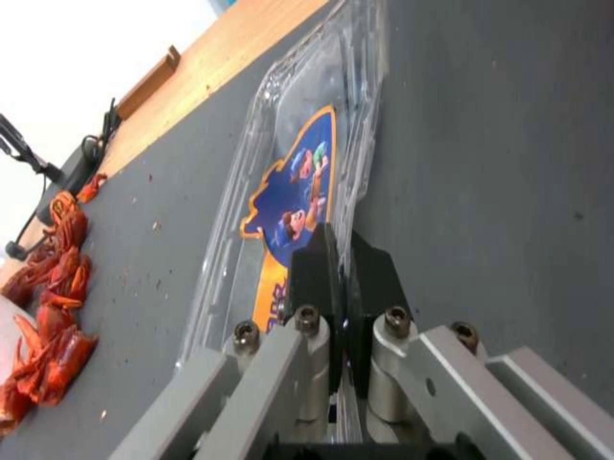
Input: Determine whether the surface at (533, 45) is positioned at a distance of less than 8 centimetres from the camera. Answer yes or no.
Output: No.
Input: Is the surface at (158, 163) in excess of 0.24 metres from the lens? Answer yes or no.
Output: Yes.
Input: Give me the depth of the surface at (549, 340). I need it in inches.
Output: 4.0 inches.
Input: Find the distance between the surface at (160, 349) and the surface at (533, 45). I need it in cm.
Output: 26.3 centimetres.
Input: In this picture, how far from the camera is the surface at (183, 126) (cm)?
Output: 38.7 centimetres.
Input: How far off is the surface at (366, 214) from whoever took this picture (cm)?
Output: 16.7 centimetres.
